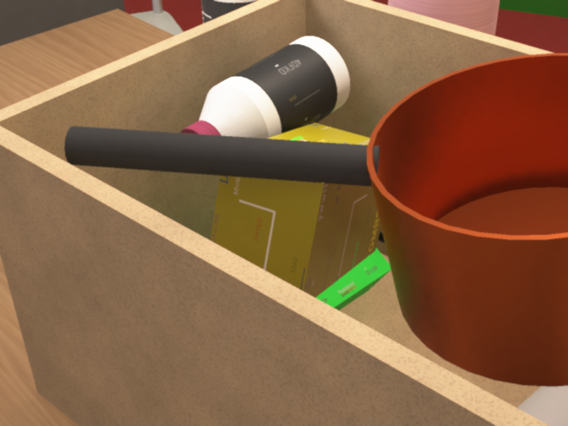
Measure how far the bottle at x=277, y=93 and the pot at x=495, y=178 are from each other. Report lengths in metres. Digits only.
0.151
Roughly how far is pixel x=42, y=307 from pixel x=36, y=396 in the actual scene (metres)? Digits only.
0.109
The pot at x=495, y=178 — depth (metres)? Digits only.
0.527
